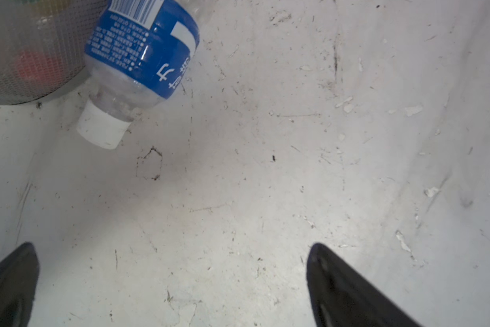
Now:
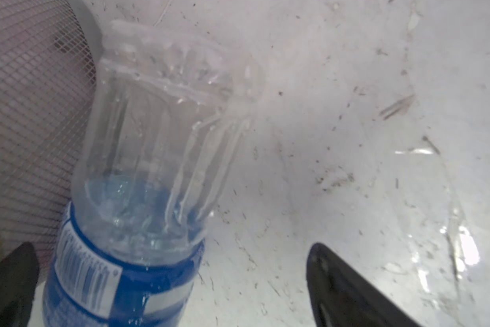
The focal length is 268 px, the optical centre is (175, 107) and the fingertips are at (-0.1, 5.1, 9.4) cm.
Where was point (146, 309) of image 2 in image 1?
[173, 32]
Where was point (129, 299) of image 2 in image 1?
[165, 20]
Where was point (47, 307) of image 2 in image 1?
[100, 32]
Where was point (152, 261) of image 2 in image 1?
[181, 3]
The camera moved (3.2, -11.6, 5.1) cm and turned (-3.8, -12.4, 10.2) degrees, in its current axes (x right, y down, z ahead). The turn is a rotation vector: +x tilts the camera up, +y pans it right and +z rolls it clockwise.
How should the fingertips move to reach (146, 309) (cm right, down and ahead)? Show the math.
Same point in image 1: (173, 32)
Lens distortion: small
Corrected for the turn = (173, 32) rotated by (3.8, 12.4, -10.2) degrees = (217, 7)
Disparity in y = 7 - 309 = -302 px
Pixels from centre = 7 - 107 = -100 px
Depth = (focal length * move down - pixels from centre * move ahead) / disparity = (268 * (-11.6) - (-100) * 5.1) / (-302) = (-3108.8 - (-510)) / (-302) = -2598.8 / (-302) = 8.6 cm
Right of the camera ≈ -0.9 cm
Down from the camera ≈ 6.1 cm
Offset = (right, down, depth) - fingertips = (-0.9, 6.1, 8.6) - (-0.1, 5.1, 9.4) = (-0.8, 1.0, -0.8) cm
Between the fingers? yes
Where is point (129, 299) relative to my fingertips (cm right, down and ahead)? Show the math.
Same point in image 1: (165, 20)
Lens distortion: small
Corrected for the turn = (165, 20) rotated by (3.8, 12.4, -10.2) degrees = (206, -3)
Disparity in y = -3 - 299 = -302 px
Pixels from centre = -3 - 107 = -110 px
Depth = (focal length * move down - pixels from centre * move ahead) / disparity = (268 * (-11.6) - (-110) * 5.1) / (-302) = (-3108.8 - (-561)) / (-302) = -2547.8 / (-302) = 8.4 cm
Right of the camera ≈ -1.4 cm
Down from the camera ≈ 5.7 cm
Offset = (right, down, depth) - fingertips = (-1.4, 5.7, 8.4) - (-0.1, 5.1, 9.4) = (-1.3, 0.6, -1.0) cm
Between the fingers? yes
